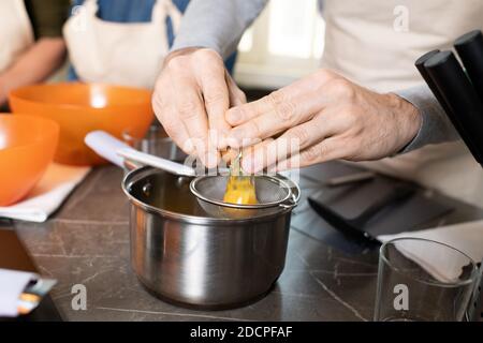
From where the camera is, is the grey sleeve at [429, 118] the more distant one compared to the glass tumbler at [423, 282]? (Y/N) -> Y
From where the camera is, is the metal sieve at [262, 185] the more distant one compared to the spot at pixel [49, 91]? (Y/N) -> N
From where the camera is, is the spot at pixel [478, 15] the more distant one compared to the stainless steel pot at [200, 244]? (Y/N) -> Y
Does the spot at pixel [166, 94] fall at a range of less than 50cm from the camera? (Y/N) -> N
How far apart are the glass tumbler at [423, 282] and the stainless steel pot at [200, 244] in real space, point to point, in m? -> 0.205m
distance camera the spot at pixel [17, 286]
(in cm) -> 66.2cm
